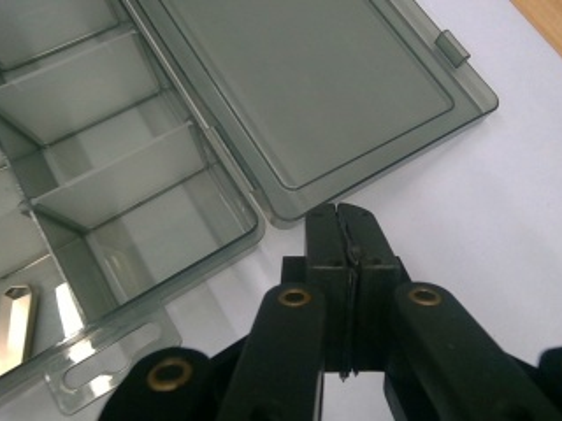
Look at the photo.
[request] camera to the spot at (260,55) distance pls
(Unit: cm)
[reply] Approximately 20.7 centimetres.
[request] Under 20 centimetres from the camera, the spot at (252,190)?
[reply] Yes
[request] Measure the spot at (2,293) to the spot at (511,264), straight line. (Unit: cm)
[reply] Roughly 22.6 centimetres in a straight line.
[request] Tell me the distance from the viewpoint to the spot at (497,60). (Unit: cm)
[reply] It's about 20.9 centimetres away.
[request] The spot at (7,28) is how far from the camera in cm?
[reply] Somewhere near 17.9 centimetres.
[request] What depth does the camera see the spot at (269,123) at in cm?
[reply] The spot at (269,123) sits about 19.4 centimetres away.
